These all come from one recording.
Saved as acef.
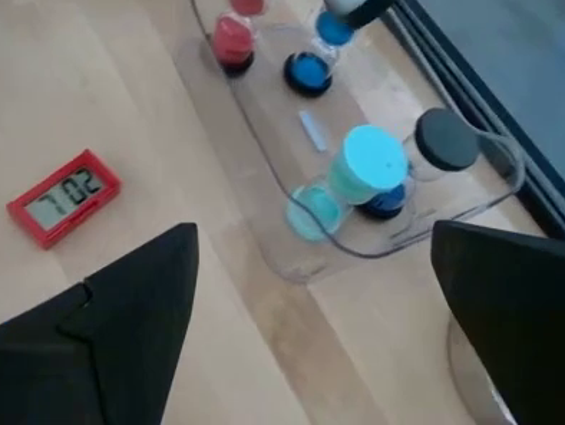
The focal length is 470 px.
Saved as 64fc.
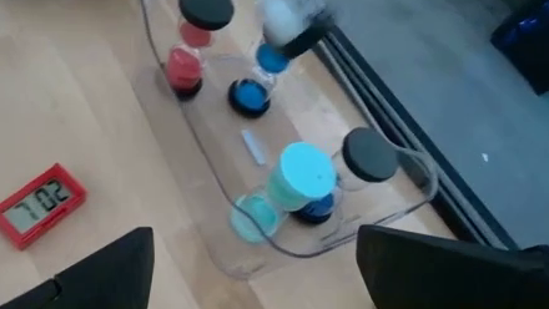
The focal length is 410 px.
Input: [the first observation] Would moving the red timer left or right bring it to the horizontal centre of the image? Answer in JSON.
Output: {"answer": "right"}
